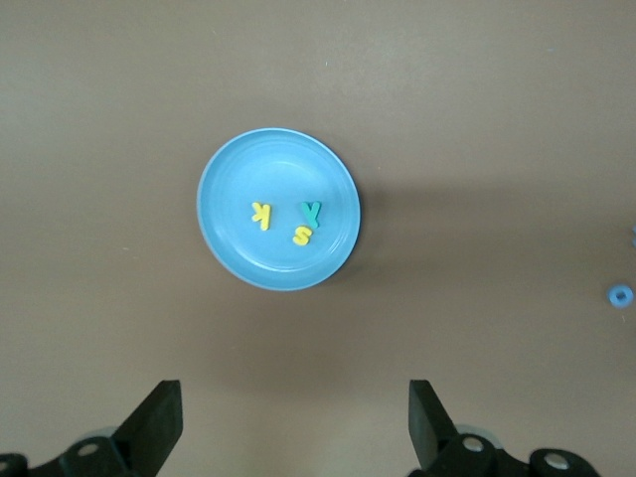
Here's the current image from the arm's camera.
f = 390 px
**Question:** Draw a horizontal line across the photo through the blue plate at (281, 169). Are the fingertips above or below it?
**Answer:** below

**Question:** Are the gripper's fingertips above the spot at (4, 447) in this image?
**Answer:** yes

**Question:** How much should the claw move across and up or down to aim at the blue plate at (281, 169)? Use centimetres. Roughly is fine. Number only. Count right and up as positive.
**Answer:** -4, 12

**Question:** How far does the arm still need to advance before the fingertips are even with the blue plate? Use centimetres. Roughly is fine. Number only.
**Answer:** 31

